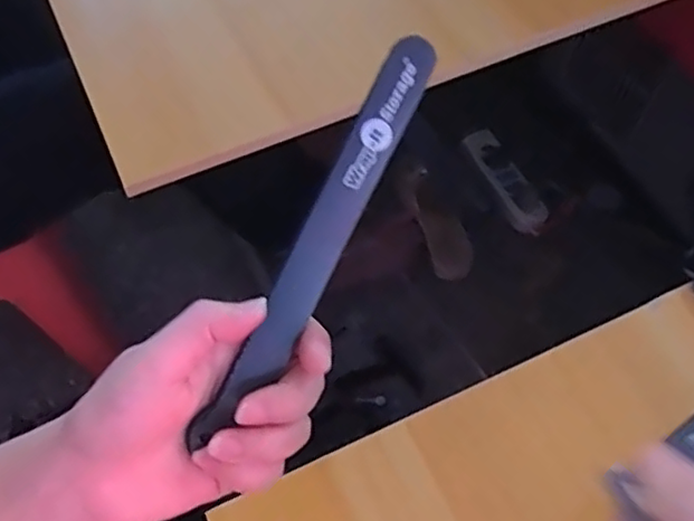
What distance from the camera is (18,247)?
700 millimetres

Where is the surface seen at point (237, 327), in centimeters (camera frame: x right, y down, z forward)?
(-4.5, 2.8, 28.9)

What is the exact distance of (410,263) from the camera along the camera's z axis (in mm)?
1025

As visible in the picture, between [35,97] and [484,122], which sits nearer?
[35,97]

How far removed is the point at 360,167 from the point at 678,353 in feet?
0.85

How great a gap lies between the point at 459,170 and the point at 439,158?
3.8 centimetres

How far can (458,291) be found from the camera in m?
1.08

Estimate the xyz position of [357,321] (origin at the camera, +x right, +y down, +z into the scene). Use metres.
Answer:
(0.014, 0.087, 1.006)

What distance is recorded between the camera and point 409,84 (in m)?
0.30

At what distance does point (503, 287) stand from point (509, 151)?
232mm

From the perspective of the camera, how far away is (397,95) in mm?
297

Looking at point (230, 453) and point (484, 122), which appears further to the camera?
point (484, 122)

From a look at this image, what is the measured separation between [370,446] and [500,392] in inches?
3.37

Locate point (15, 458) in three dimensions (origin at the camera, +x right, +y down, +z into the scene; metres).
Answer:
(-0.135, 0.081, 0.280)

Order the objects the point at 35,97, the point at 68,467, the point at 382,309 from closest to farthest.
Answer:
the point at 68,467
the point at 35,97
the point at 382,309

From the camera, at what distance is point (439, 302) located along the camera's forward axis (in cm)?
106.6

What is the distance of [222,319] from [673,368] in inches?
11.40

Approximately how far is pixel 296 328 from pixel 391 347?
76.3 cm

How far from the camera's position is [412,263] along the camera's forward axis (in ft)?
3.37

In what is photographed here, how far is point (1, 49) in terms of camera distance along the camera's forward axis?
63.1 cm

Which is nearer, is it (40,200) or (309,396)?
(309,396)

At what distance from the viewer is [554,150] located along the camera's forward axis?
3.806 ft

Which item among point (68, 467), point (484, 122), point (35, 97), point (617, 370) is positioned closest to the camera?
point (68, 467)
